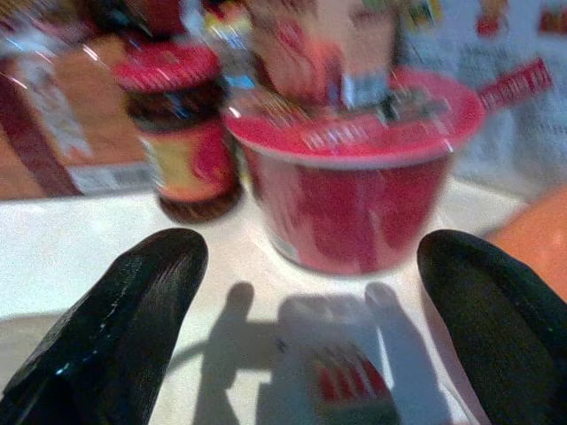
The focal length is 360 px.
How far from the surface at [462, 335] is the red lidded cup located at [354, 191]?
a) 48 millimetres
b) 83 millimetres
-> b)
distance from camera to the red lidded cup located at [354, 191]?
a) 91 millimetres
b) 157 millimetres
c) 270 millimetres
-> b)
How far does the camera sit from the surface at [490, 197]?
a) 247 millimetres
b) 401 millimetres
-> a)
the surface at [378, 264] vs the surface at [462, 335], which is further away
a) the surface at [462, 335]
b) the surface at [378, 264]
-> b)
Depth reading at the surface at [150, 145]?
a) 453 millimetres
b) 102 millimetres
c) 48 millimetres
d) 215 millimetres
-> d)
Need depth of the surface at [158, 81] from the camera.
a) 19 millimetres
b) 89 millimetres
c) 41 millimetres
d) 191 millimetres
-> d)
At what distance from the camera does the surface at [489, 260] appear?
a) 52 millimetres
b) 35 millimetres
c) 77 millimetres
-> c)
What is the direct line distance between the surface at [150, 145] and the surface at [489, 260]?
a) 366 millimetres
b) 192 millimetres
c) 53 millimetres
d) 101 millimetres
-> b)
